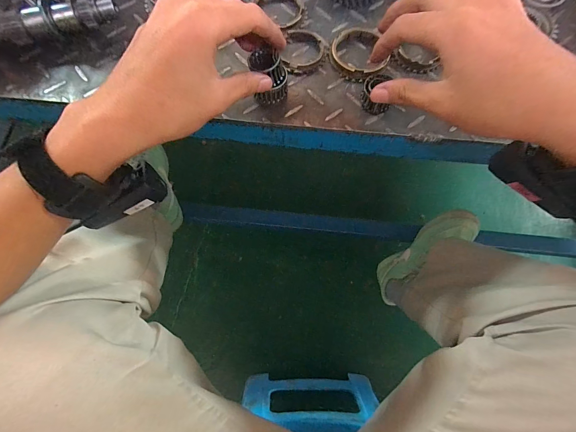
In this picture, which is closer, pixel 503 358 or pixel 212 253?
pixel 503 358

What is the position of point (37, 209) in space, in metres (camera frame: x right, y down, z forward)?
(-0.164, -0.004, 0.189)

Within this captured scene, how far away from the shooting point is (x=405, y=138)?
0.28 meters

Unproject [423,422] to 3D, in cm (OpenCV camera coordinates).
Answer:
(15.3, 23.3, 32.5)

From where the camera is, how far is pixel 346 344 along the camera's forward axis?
867 mm

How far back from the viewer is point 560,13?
0.31 m

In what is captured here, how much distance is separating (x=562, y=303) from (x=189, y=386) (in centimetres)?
36.5

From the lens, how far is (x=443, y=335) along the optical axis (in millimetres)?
398

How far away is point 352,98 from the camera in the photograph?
0.29m

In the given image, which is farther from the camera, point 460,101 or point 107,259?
point 107,259

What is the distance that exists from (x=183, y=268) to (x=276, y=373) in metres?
0.42

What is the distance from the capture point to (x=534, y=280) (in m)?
0.31

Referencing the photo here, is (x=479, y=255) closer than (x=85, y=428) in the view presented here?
No

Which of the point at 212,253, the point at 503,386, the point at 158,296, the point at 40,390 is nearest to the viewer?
the point at 40,390

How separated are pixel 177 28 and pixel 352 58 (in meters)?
0.19

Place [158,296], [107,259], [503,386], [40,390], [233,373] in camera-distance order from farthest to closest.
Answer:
[233,373], [158,296], [107,259], [503,386], [40,390]

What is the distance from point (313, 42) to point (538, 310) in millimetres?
348

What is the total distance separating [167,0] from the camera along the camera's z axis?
0.609 feet

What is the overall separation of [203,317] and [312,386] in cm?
37.1

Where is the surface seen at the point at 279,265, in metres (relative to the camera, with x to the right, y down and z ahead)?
(-0.027, 0.162, 0.952)

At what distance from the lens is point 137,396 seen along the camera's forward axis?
0.24m

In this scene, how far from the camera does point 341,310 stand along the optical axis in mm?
909

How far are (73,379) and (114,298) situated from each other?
8.4cm
